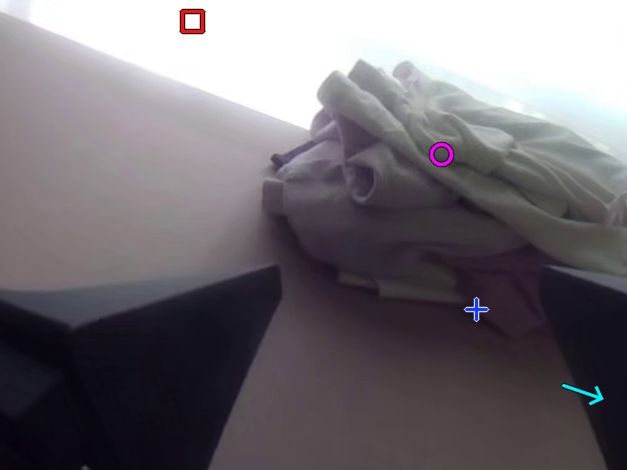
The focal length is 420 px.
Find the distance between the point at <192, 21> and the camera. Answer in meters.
0.627 m

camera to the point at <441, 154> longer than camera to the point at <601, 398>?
yes

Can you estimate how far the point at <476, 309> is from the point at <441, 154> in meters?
0.131 m

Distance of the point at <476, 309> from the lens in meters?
0.320 m

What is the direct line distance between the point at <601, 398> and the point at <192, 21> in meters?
0.732 m

